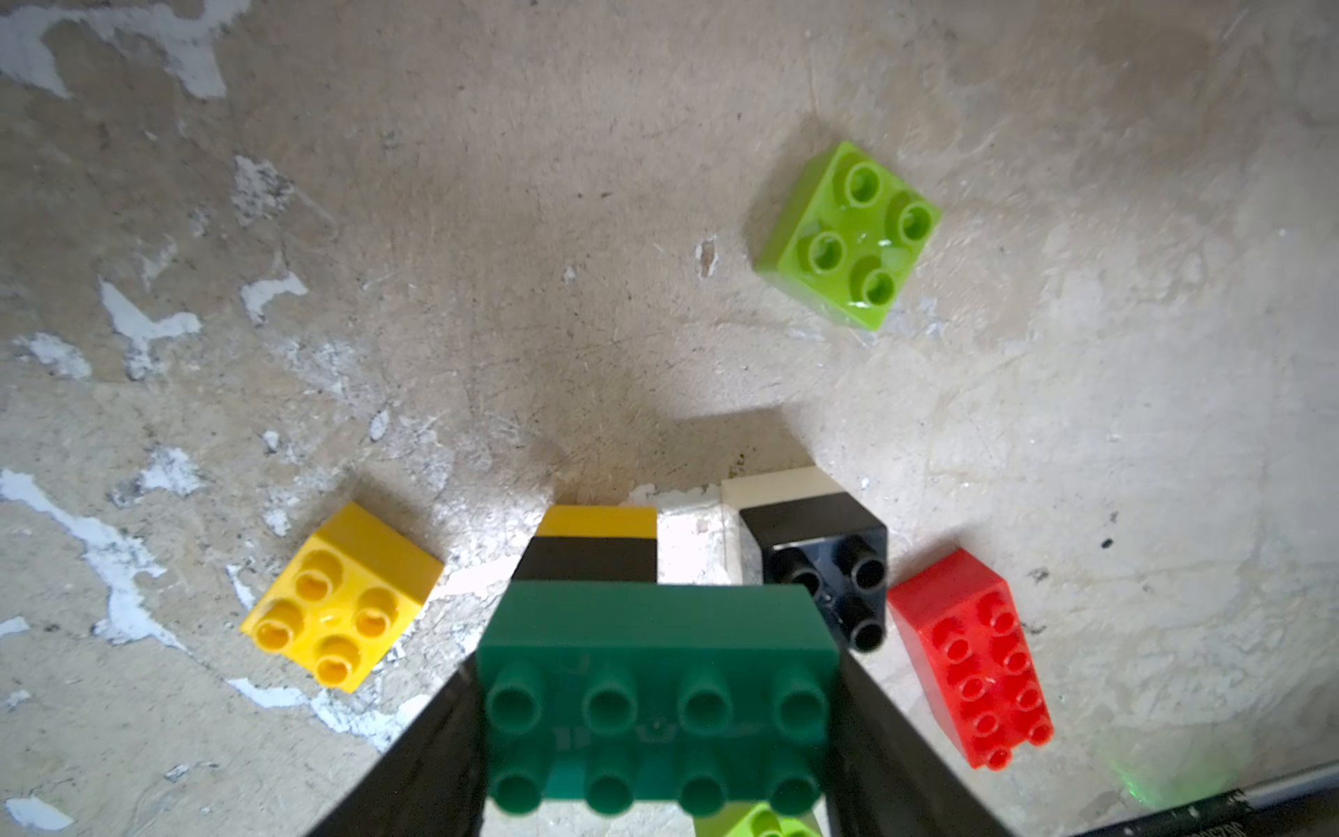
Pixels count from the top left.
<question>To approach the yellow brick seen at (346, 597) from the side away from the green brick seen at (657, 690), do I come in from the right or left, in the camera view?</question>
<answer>left</answer>
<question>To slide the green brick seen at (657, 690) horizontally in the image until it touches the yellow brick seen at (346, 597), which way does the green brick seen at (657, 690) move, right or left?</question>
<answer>left</answer>
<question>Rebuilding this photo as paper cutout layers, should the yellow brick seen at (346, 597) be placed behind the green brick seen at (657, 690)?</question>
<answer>yes</answer>
